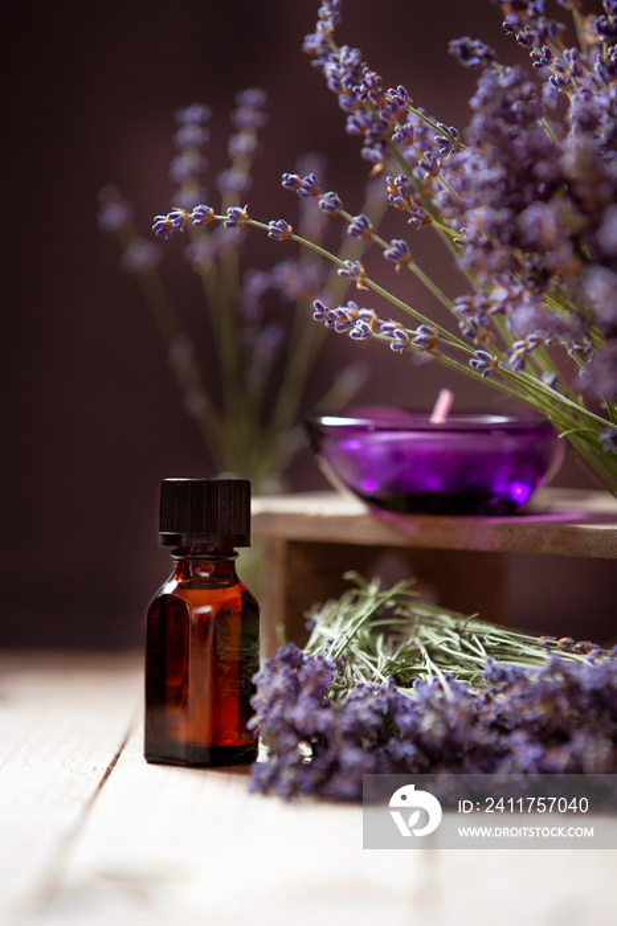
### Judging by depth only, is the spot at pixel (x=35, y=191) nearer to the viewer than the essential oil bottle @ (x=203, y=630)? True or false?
False

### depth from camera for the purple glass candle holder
444 millimetres

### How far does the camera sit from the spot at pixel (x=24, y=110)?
644 millimetres

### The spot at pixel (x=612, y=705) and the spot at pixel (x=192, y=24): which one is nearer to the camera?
The spot at pixel (x=612, y=705)

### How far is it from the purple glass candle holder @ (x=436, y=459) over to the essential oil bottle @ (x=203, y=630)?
95 millimetres

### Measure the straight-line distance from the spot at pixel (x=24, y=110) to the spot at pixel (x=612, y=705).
413 millimetres

